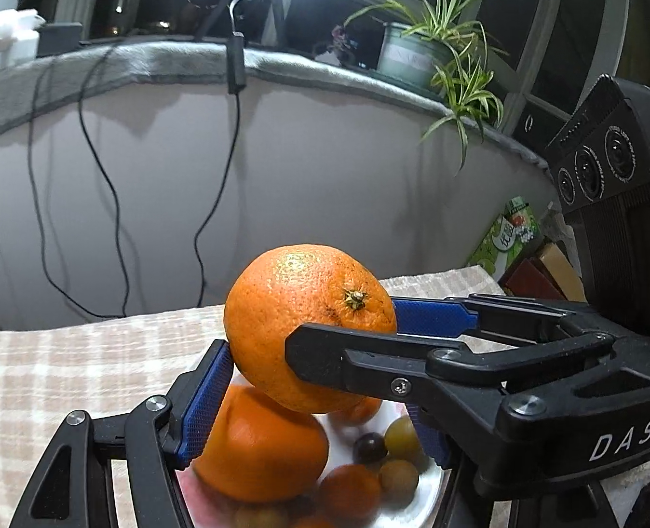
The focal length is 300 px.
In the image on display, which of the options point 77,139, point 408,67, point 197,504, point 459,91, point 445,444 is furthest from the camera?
point 408,67

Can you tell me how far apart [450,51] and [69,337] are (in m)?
0.598

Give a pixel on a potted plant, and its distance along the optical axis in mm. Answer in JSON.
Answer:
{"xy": [435, 52], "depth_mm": 367}

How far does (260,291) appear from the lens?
104 millimetres

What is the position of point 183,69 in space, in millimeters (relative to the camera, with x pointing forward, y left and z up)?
(229, 141, 198)

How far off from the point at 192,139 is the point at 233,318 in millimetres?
272

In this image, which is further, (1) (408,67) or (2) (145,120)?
(1) (408,67)

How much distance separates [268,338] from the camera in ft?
0.325

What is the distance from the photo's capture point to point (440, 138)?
0.454 meters

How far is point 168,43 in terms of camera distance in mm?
208

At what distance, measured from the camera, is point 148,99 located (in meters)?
0.236

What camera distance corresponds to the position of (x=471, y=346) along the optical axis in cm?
28.5

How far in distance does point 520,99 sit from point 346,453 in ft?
6.983

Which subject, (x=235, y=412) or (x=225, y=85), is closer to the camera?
(x=235, y=412)

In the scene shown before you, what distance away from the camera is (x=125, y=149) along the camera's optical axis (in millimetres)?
259

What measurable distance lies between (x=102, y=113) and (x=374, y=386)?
344 millimetres

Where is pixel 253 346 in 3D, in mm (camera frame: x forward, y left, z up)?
(102, 26, -30)

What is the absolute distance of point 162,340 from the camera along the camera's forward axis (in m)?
0.197

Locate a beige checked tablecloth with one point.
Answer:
(30, 380)
